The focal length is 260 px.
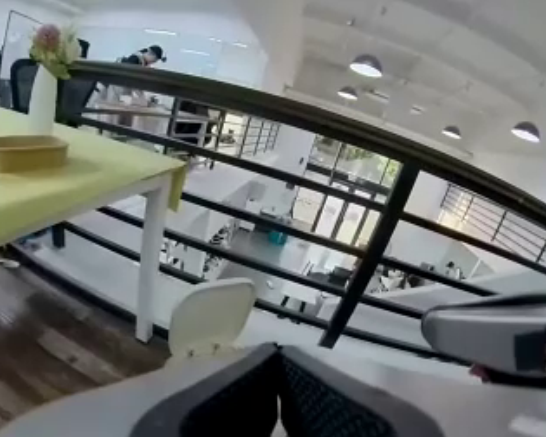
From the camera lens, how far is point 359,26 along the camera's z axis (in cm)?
413.7

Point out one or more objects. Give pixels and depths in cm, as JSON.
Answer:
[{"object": "raised lid", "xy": [208, 314], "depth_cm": 51.8}]

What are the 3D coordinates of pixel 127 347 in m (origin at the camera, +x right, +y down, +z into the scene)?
(-0.578, 0.517, 0.901)

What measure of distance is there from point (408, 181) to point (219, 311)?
0.679 m

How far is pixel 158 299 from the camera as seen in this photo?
1093mm

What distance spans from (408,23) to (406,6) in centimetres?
43.5

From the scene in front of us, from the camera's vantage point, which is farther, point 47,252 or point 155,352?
point 47,252

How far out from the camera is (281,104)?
2.469ft

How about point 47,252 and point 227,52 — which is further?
point 227,52

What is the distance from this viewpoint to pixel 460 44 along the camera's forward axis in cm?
347.1

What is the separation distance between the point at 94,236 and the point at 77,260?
0.196m

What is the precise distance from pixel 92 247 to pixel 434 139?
7.321 metres

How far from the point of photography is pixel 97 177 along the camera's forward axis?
45.3 cm

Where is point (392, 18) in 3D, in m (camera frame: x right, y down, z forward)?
(2.043, -3.398, 3.588)

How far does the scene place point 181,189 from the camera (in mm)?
788

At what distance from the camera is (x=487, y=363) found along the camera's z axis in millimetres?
109

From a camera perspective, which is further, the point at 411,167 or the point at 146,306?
the point at 146,306

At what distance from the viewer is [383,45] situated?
14.692 feet
